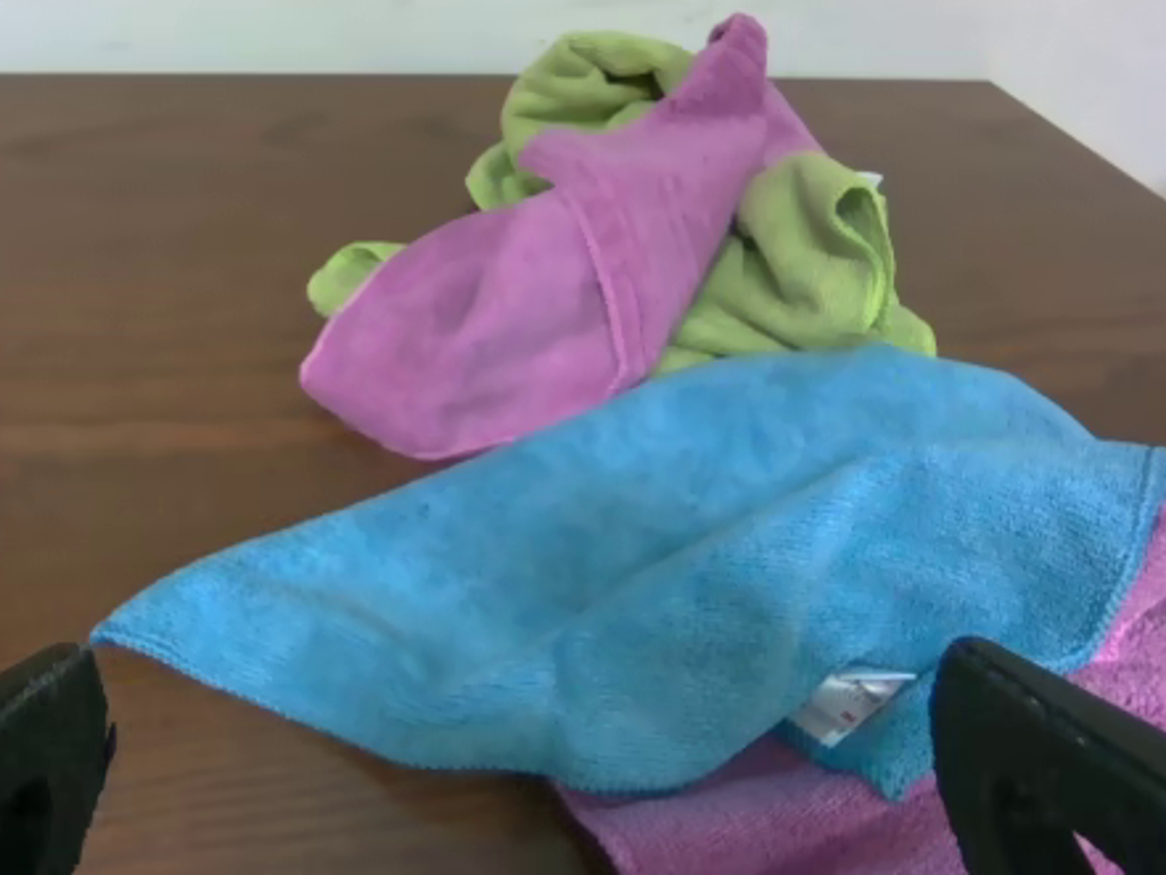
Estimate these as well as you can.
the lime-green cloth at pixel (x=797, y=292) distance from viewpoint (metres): 0.340
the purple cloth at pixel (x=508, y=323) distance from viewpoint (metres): 0.314
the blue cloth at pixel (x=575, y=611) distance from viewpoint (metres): 0.255
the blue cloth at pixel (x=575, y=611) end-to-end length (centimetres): 24.9
